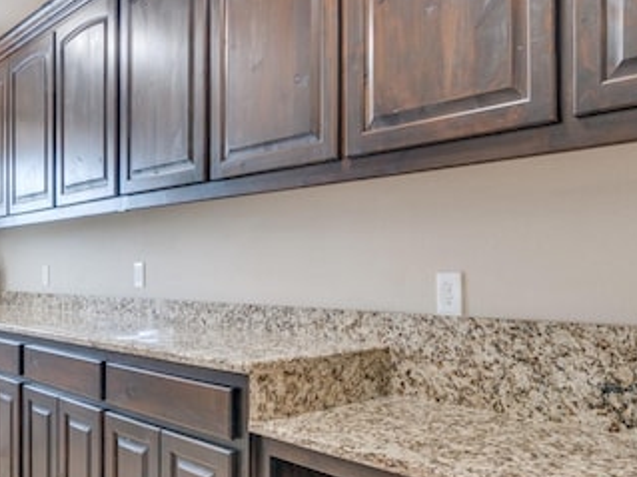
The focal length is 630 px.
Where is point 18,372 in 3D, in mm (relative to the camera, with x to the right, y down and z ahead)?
(-1264, 563, 2484)

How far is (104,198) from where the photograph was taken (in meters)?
2.62

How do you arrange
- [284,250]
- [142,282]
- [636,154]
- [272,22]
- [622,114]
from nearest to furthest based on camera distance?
1. [622,114]
2. [636,154]
3. [272,22]
4. [284,250]
5. [142,282]

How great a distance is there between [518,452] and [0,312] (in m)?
2.95

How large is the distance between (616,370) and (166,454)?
1190 mm

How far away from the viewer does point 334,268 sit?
2207 mm

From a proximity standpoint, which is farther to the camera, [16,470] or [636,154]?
[16,470]

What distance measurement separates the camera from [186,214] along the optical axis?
2.78m

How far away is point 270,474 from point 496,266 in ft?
2.74

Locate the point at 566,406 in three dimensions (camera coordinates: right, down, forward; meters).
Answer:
(0.59, 0.41, 1.64)

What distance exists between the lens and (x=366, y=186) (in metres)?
2.14

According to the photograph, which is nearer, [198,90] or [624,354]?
[624,354]

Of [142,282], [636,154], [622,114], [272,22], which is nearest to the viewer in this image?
[622,114]

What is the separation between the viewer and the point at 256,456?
1574 mm

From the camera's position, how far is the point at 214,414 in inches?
64.8

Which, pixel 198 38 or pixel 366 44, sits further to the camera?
pixel 198 38

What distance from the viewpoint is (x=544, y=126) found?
1.45 metres

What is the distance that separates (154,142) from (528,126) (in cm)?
138

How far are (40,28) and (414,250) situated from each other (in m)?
2.23

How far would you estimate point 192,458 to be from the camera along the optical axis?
1704 mm

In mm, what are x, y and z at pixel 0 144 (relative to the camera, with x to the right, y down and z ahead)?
(-1787, -534, 3392)

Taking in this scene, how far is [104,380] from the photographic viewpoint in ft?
6.65

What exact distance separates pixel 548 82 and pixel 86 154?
197cm
